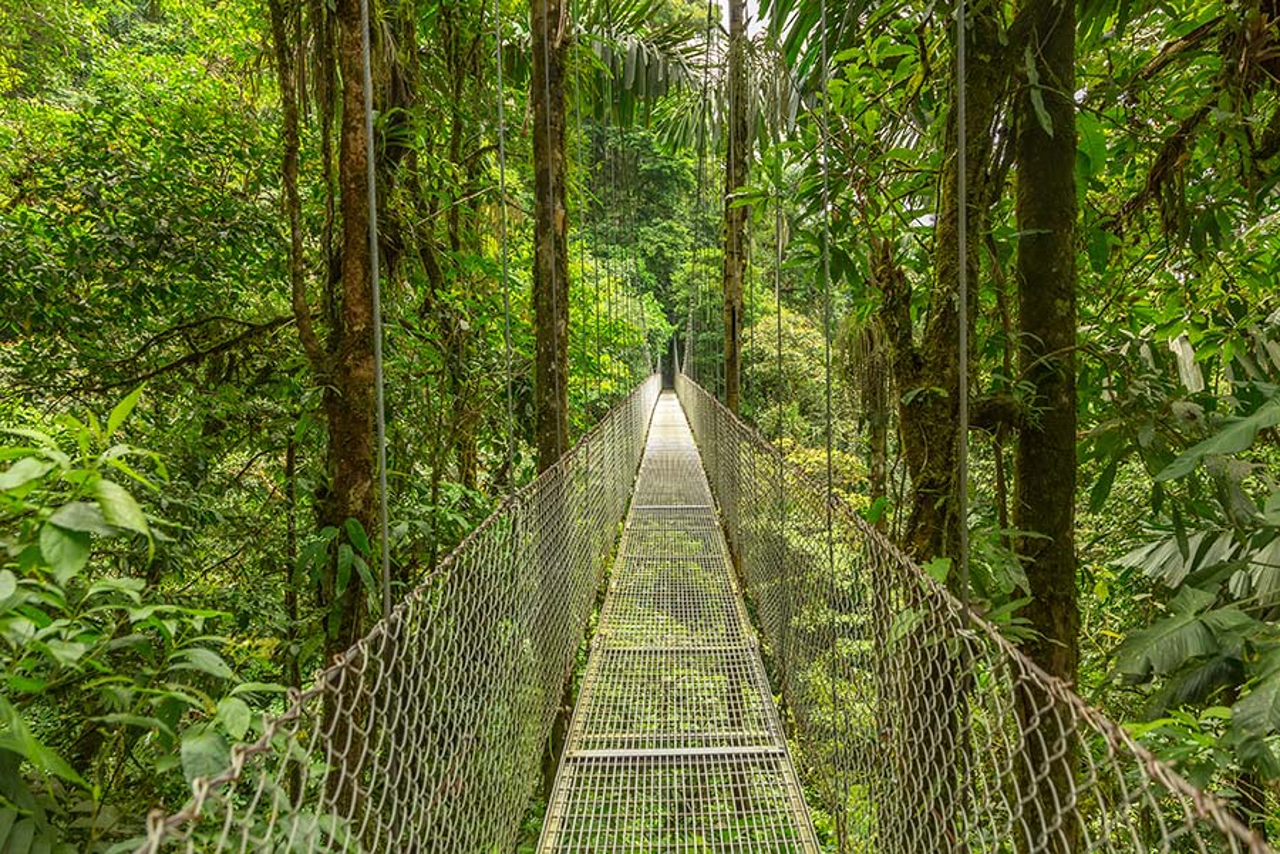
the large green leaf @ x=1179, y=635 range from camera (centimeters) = 336
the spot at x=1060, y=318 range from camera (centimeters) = 475
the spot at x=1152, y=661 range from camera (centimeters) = 335
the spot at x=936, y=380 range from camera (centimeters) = 492
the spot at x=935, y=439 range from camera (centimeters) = 488
